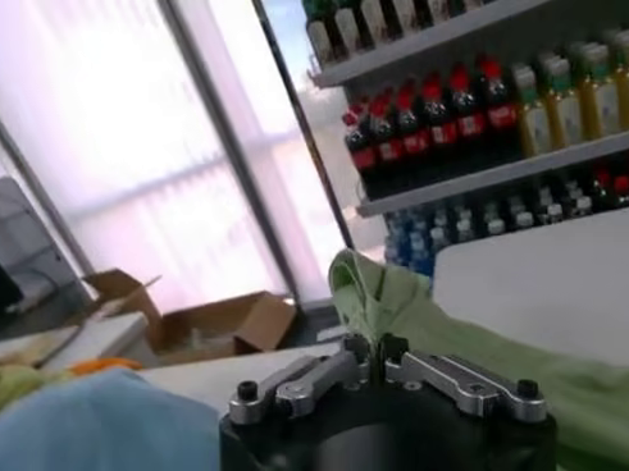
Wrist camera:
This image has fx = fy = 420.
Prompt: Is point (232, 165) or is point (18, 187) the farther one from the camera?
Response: point (18, 187)

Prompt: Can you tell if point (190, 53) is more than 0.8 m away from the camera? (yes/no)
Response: Yes

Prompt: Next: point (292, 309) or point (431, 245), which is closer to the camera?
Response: point (431, 245)

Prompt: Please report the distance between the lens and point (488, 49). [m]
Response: 1.20

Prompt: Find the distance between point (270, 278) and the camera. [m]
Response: 2.18

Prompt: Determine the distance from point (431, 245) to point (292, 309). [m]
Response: 1.13

